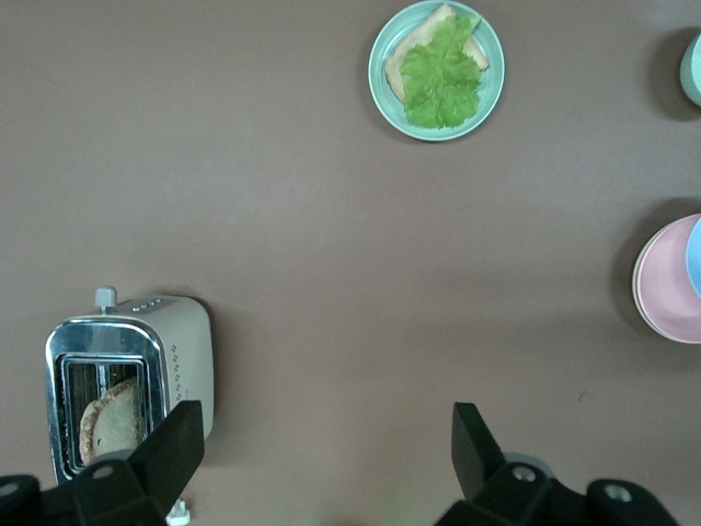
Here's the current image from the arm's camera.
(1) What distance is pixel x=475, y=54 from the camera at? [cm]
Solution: 62.1
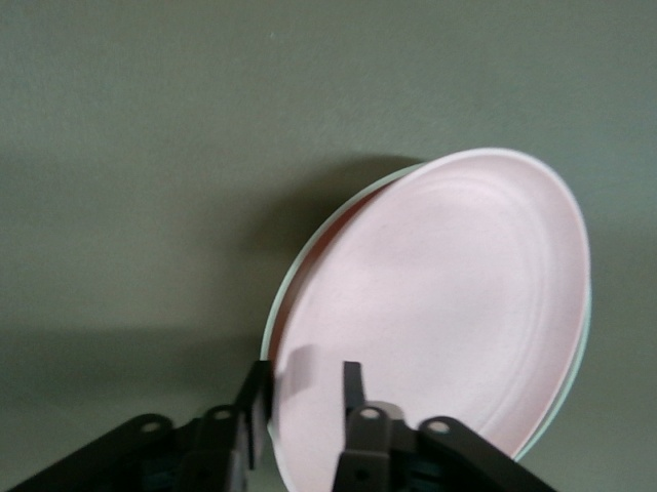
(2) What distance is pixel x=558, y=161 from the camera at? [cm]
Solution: 23.2
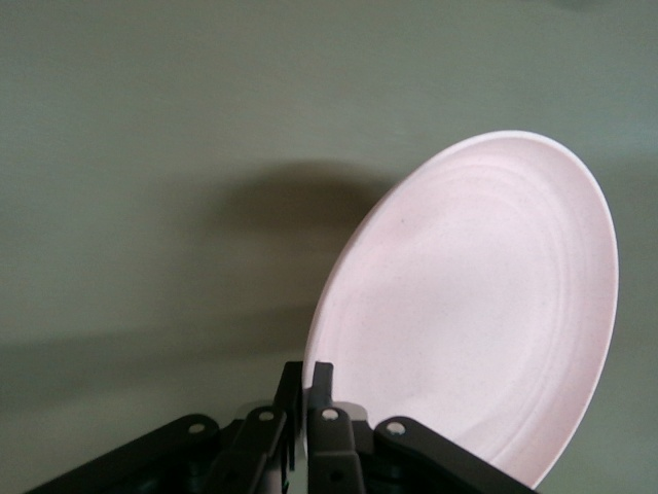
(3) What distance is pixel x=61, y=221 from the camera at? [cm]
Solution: 19.0
